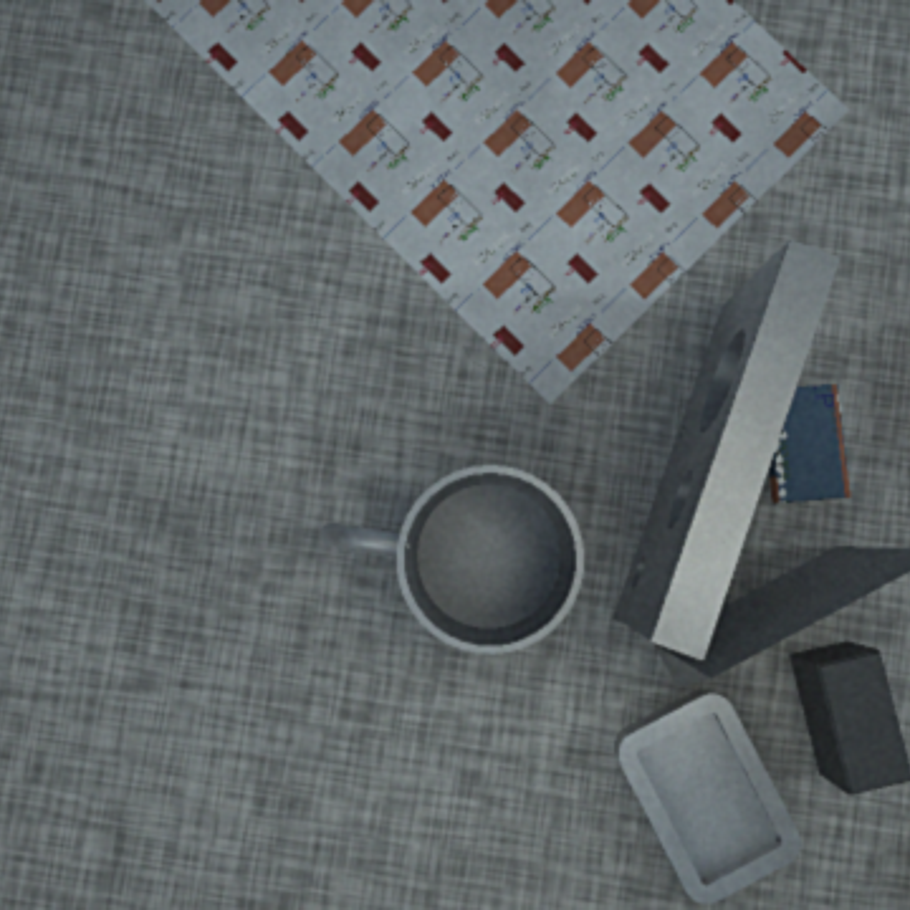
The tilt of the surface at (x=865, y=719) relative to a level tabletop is 0 deg.
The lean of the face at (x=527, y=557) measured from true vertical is 90 deg.
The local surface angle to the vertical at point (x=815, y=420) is 90 deg.
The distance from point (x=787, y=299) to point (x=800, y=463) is 4 inches.
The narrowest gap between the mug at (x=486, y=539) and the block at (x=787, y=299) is 1 inch.
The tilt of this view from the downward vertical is 5 deg.
